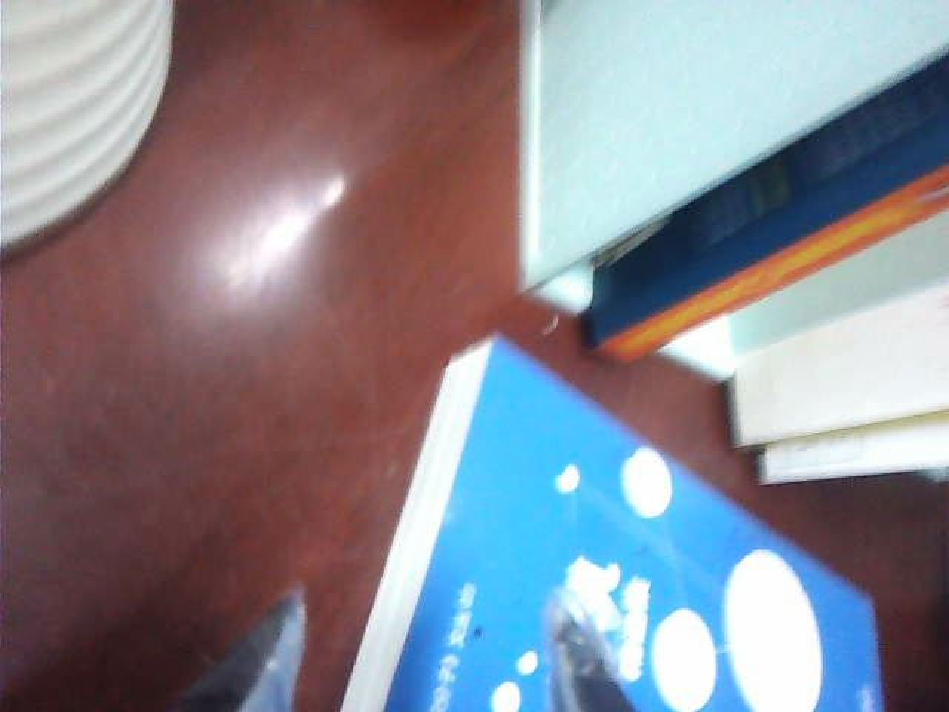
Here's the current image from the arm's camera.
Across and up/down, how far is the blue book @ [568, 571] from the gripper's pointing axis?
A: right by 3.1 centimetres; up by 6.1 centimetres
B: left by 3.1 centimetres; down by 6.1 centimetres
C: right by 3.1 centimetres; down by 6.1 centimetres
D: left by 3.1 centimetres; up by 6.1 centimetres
C
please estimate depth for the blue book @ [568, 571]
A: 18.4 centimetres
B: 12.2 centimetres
A
